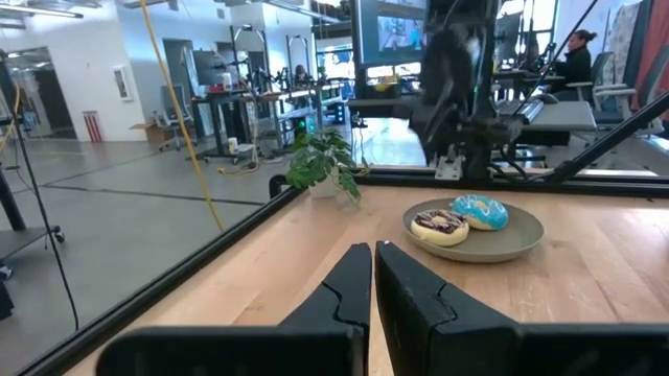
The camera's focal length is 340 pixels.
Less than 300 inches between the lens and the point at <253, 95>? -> Yes.
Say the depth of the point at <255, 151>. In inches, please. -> 144.4 inches.
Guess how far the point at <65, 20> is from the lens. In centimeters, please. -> 457.1 centimeters.
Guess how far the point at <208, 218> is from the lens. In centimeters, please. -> 248.9 centimeters.
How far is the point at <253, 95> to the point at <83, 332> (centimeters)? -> 357.0 centimeters.
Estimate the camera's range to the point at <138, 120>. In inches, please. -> 195.1 inches.
